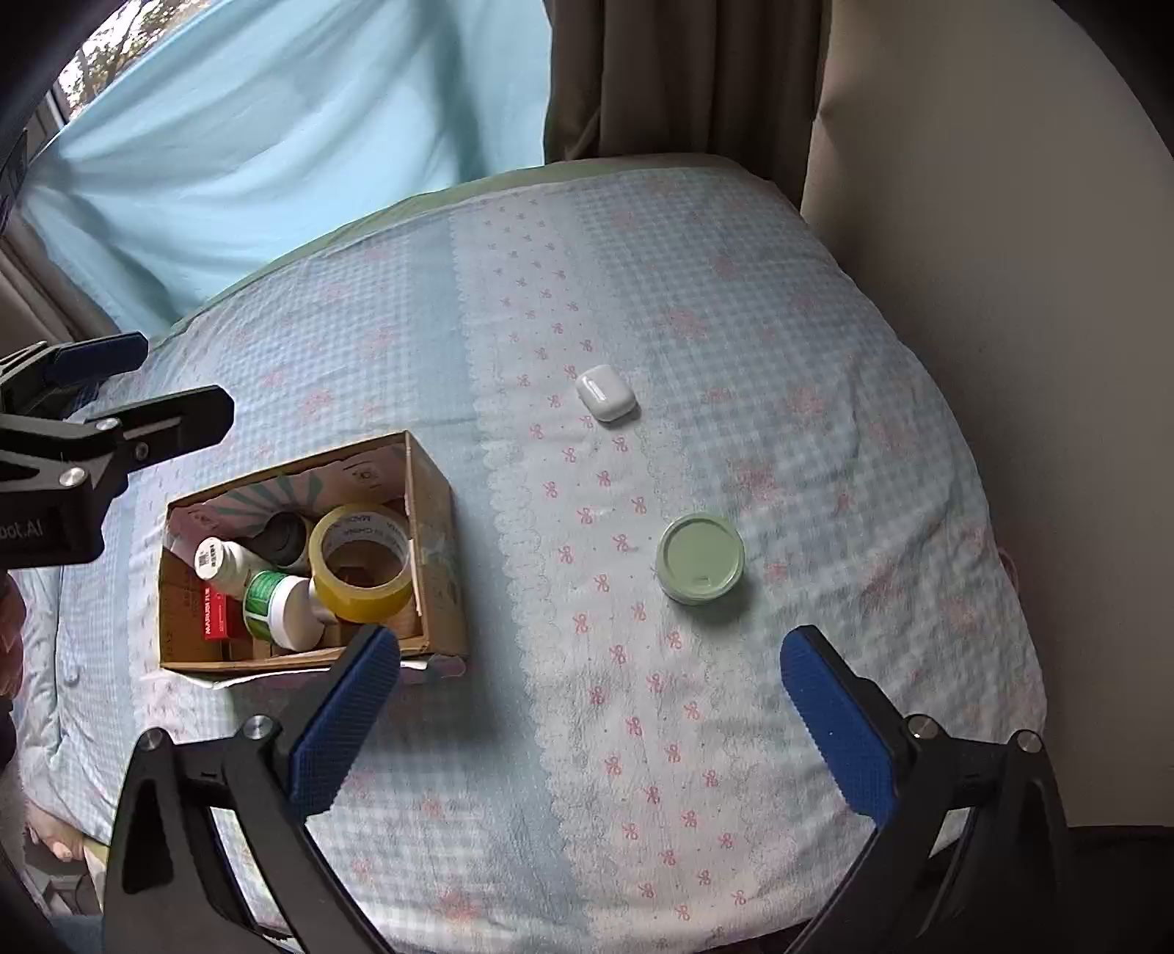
grip width for the jar seen at [699, 560] = 6.9 cm
3D dist the jar seen at [699, 560] to the bed seen at [808, 331] = 30.5 cm
front-most of the bed seen at [808, 331], the jar seen at [699, 560] = the jar
